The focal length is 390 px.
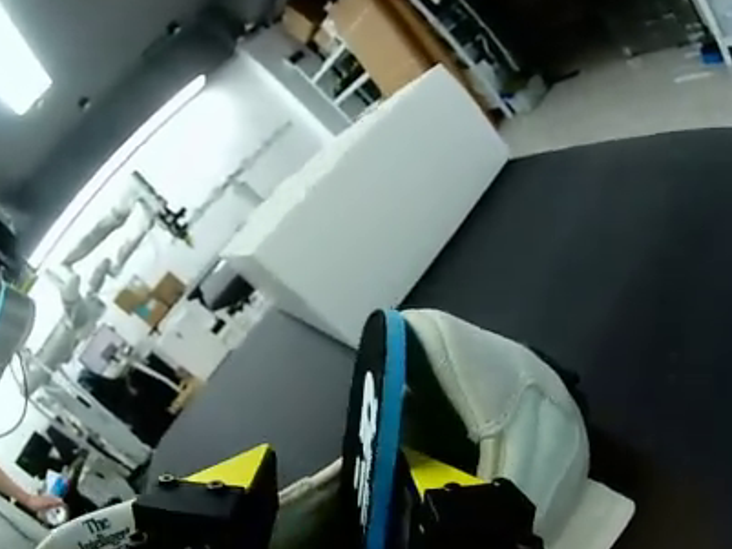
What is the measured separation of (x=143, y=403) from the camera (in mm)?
3456

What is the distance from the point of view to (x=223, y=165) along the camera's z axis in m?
4.427

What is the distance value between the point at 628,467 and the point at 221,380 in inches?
24.21

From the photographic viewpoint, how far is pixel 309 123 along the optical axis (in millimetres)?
4797

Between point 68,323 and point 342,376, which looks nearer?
point 342,376

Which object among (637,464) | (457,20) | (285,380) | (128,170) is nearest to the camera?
(637,464)

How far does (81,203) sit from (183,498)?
16.698ft

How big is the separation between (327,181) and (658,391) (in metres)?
0.295

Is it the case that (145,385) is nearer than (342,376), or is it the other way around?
(342,376)

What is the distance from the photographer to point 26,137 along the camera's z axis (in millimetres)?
2775

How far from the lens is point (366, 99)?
471.2 centimetres

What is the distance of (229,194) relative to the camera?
4067mm

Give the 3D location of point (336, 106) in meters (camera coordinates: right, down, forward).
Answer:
(-0.349, -2.206, 4.729)

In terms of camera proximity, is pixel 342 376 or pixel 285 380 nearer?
pixel 342 376

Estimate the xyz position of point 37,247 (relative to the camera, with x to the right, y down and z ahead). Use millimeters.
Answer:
(-3995, -459, 3482)

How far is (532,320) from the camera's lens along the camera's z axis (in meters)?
0.242

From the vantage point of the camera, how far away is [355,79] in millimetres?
4289

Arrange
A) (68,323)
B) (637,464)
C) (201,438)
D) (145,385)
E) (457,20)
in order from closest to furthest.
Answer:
(637,464), (201,438), (68,323), (457,20), (145,385)

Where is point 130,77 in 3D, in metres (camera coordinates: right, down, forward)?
(-2.866, -2.581, 3.752)

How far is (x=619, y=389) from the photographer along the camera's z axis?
0.159m

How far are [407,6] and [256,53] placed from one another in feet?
8.573

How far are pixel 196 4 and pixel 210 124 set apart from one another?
1697mm

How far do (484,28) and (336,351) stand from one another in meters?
3.413
